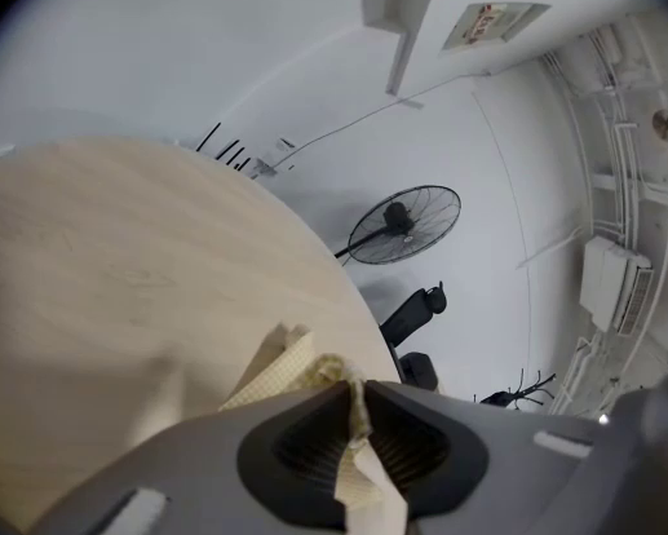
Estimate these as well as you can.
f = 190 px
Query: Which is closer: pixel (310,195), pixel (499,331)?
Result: pixel (310,195)
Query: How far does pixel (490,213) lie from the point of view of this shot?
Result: 1.39 metres
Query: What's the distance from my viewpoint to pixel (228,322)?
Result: 0.20 metres
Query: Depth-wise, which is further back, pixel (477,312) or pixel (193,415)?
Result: pixel (477,312)
